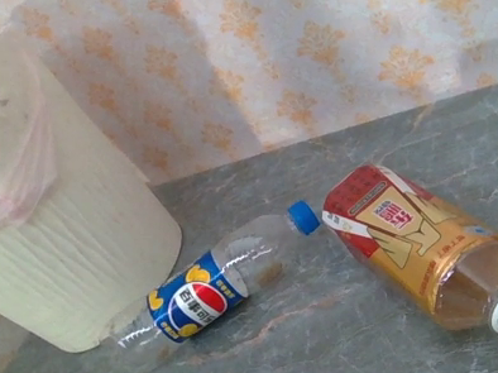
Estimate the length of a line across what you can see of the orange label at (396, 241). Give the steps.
Real span ≈ 6.3 cm
Endpoints: (376, 267), (433, 195)
Apparent span = sqrt((433 - 376)^2 + (267 - 195)^2) = 92 px
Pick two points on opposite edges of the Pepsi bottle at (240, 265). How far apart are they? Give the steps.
Real span ≈ 21.8 cm
Endpoints: (122, 353), (312, 212)
Apparent span = sqrt((312 - 122)^2 + (353 - 212)^2) = 237 px
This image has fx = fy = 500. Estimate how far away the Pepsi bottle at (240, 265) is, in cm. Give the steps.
Depth = focal length * real span / apparent span = 500 * 21.8 / 237 = 46.0 cm
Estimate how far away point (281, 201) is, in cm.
55.6
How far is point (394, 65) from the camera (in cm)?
52.0
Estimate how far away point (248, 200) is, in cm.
60.1
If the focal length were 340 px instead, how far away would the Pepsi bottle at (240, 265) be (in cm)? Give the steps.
Depth = focal length * real span / apparent span = 340 * 21.8 / 237 = 31.3 cm
